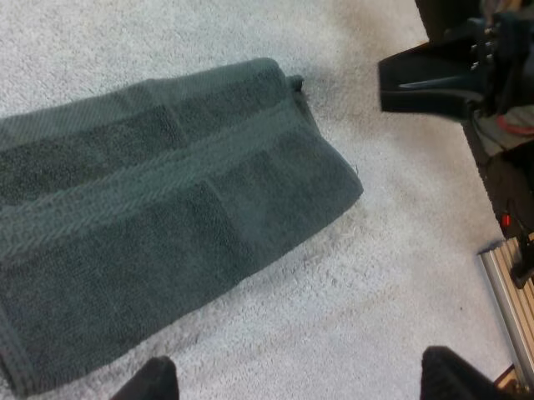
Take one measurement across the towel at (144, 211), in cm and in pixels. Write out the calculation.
Real size: about 13.6 cm
Opposite edges: (81, 100), (199, 307)
Apparent size = sqrt((199 - 81)^2 + (307 - 100)^2) = 238 px
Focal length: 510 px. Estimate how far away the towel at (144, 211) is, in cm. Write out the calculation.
Distance = focal length * real size / apparent size = 510 * 13.6 / 238 = 29.1 cm
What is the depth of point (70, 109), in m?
0.282
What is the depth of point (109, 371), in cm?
25.9
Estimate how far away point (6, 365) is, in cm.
23.0
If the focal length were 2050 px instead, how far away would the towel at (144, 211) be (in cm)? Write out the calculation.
Distance = focal length * real size / apparent size = 2050 * 13.6 / 238 = 117.1 cm
